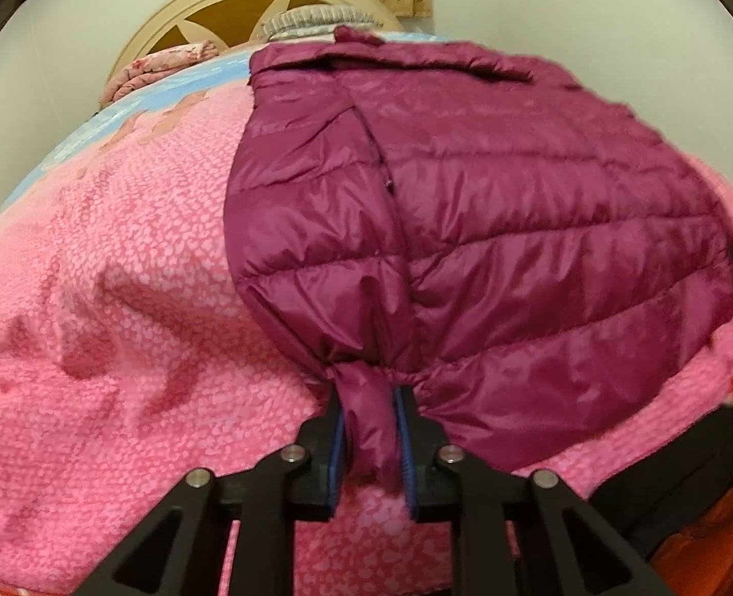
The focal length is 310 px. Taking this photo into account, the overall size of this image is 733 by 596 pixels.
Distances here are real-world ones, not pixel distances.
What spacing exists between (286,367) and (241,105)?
9.30 inches

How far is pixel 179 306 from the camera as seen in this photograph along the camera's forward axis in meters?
0.140

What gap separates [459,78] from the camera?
22.2 centimetres

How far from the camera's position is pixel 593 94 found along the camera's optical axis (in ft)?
0.889

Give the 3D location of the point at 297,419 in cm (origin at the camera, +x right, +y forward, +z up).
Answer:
(-3.8, 15.7, -6.6)

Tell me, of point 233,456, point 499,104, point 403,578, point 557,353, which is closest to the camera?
point 403,578

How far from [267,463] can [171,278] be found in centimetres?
10.5

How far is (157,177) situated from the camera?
0.534ft

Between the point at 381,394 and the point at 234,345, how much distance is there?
0.104m

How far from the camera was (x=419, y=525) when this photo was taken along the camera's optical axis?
0.317 feet

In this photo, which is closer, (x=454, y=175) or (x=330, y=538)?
(x=330, y=538)

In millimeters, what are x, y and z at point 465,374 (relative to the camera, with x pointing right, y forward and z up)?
(42, 125, -32)

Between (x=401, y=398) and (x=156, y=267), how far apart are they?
0.128 m

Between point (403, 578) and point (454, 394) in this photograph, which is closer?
point (403, 578)

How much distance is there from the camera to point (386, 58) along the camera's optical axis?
0.231 meters

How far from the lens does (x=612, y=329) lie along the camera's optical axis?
0.126m

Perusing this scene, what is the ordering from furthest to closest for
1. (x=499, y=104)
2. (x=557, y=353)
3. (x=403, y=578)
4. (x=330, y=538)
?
(x=499, y=104), (x=557, y=353), (x=330, y=538), (x=403, y=578)

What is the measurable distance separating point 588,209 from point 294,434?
204 mm

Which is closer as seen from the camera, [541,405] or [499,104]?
[541,405]

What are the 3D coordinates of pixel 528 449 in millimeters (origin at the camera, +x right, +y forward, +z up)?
(73, 114, -68)

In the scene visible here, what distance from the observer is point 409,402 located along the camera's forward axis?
0.330ft

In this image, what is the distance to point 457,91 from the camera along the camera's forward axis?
195 mm

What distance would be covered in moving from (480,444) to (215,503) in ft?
0.340
